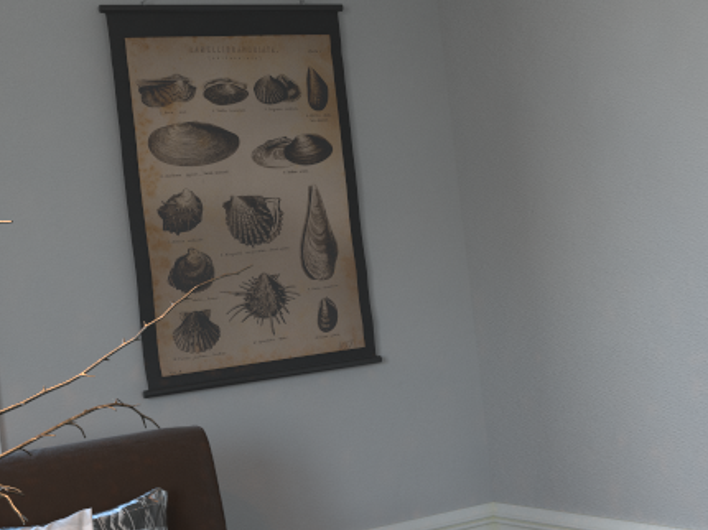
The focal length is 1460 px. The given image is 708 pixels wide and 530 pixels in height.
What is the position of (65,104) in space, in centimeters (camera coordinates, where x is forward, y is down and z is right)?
(422, -46, -82)

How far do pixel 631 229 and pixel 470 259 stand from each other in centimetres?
84

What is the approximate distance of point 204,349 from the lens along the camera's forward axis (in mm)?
4346

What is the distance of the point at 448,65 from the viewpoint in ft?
15.8

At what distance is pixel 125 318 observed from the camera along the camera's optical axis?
168 inches

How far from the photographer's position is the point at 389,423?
15.3 feet

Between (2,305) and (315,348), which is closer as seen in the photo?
(2,305)

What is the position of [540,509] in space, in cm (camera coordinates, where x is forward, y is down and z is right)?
(458, 77, 59)

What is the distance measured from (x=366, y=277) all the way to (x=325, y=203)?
27cm

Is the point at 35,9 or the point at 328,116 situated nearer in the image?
the point at 35,9

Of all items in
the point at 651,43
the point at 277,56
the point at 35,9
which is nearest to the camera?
the point at 651,43

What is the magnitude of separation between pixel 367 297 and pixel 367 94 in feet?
2.14

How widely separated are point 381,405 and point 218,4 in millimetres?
1346

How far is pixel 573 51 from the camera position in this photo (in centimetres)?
423

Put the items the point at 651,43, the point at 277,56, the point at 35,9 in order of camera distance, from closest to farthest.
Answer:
the point at 651,43, the point at 35,9, the point at 277,56

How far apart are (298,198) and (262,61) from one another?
1.40 ft

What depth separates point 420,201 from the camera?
476 centimetres

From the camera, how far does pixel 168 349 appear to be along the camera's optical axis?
14.1ft

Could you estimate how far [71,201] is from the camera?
421 centimetres

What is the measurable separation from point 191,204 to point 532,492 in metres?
1.41

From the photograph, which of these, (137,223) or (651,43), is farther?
(137,223)

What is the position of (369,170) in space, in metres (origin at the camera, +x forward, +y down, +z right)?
(4.68, -0.30, 0.05)

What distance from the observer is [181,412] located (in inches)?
170
